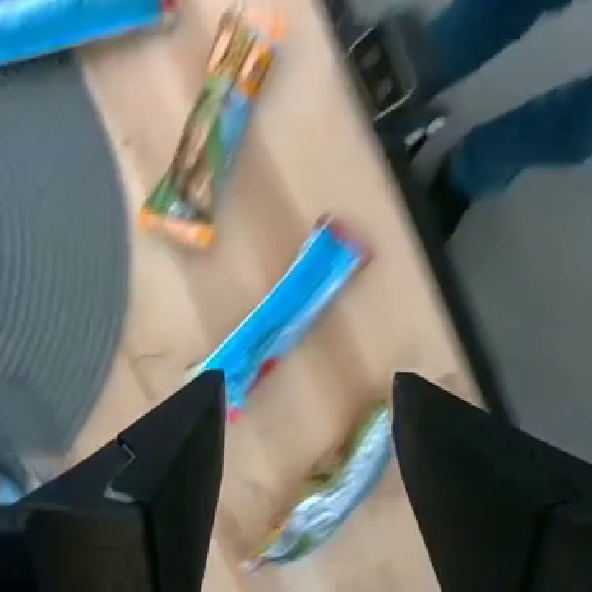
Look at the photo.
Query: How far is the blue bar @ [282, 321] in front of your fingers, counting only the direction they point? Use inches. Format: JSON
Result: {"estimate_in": 7}
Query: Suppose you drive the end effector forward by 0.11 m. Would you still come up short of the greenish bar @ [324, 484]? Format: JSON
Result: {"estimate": true}
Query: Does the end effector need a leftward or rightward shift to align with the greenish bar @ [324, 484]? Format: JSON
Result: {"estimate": "right"}
